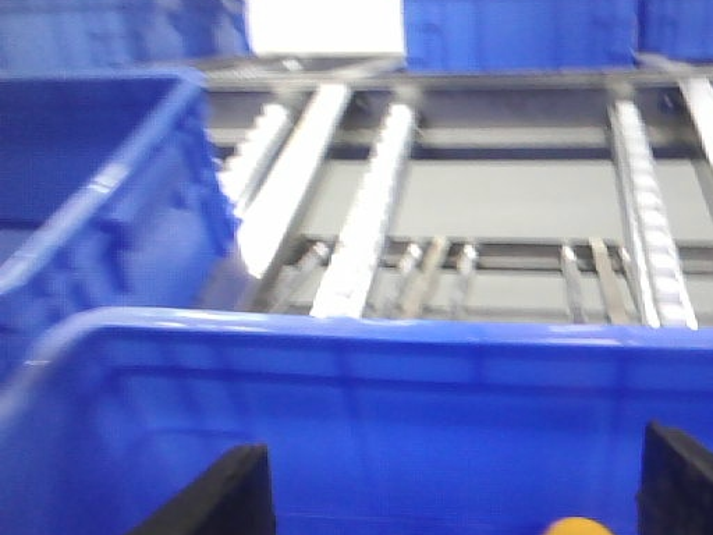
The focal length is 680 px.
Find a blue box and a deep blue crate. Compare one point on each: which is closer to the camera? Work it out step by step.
Blue box: pixel (701, 21), depth ≈ 156.2 cm
Deep blue crate: pixel (465, 25), depth ≈ 129.4 cm
Depths: 129.4 < 156.2
Closer to the camera: deep blue crate
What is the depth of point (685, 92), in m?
0.911
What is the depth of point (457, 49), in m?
1.314
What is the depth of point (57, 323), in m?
0.427
